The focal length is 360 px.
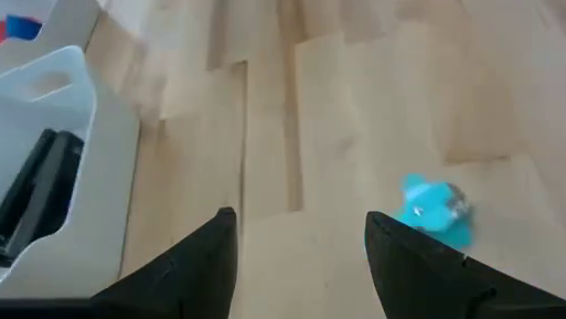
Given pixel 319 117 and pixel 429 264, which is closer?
pixel 429 264

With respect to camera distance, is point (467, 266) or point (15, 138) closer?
point (467, 266)

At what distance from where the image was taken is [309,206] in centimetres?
27.4

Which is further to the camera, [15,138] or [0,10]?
[0,10]

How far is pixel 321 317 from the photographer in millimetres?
226

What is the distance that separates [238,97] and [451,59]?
20.1 cm

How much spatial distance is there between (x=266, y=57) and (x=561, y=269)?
1.018 feet

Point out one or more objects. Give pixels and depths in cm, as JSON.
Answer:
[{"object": "black stapler", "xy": [31, 200], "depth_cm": 29.9}]

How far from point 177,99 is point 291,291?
9.98 inches

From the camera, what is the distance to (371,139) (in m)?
0.292

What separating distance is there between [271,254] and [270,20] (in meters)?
0.293

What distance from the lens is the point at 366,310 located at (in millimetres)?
222

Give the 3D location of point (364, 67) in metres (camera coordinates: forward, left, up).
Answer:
(0.340, -0.076, 0.086)

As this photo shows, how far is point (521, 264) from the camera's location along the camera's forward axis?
0.694 ft

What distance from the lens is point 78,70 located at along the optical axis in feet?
1.016

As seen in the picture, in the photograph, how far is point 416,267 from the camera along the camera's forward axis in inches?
3.01

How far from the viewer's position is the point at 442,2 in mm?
359

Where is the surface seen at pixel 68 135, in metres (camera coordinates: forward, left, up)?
(0.329, 0.203, 0.023)
